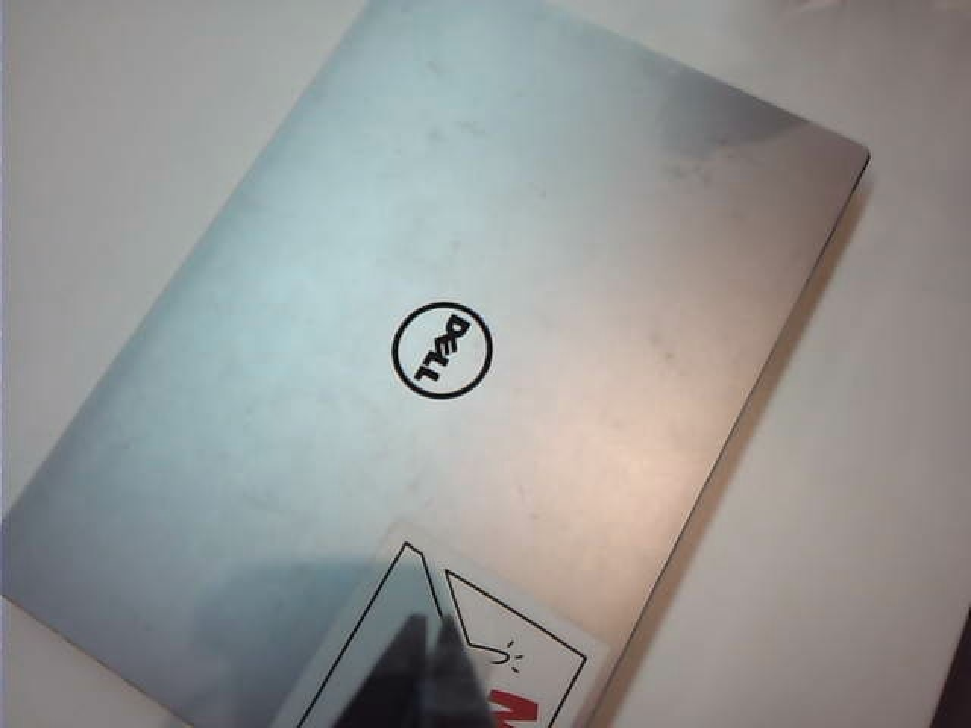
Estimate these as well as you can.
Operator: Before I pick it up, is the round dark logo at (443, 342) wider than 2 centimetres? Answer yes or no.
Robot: Yes.
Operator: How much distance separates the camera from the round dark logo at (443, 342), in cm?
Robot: 27.4 centimetres.
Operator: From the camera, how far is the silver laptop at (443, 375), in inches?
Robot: 10.7 inches.
